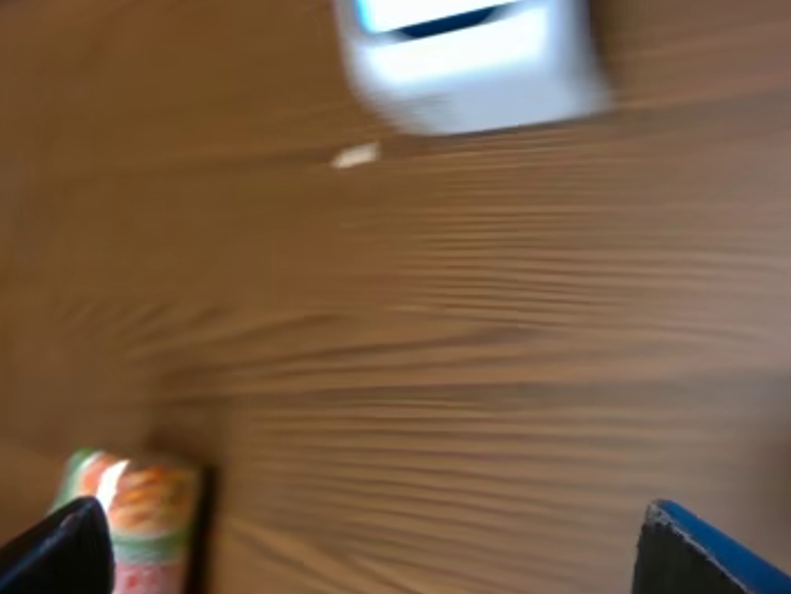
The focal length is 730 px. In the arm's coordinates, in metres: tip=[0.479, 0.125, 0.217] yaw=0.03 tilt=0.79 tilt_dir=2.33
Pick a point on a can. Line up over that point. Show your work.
Can: pixel (144, 487)
Going straight down, the gripper lands at: (690, 428)
Gap right in the picture ~ -0.265 m
Gap up in the picture ~ -0.043 m
Picture right, in the arm's axes = (cos(yaw), sin(yaw)) = (cos(0.03), sin(0.03)) = (1.000, 0.030)
Picture up, in the arm's axes = (-sin(yaw), cos(yaw)) = (-0.030, 1.000)
Move = gap right * picture right + gap up * picture up = -0.265 * (1.000, 0.030) + (-0.043) * (-0.030, 1.000) = (-0.264, -0.051) m
Target = tip + move = (0.479, 0.125) + (-0.264, -0.051) = (0.215, 0.074) m
Length of the move = sqrt((-0.264)**2 + (-0.051)**2) = 0.269 m
Lined up before moving (within 0.02 m)? 0.269 >= 0.02, so no
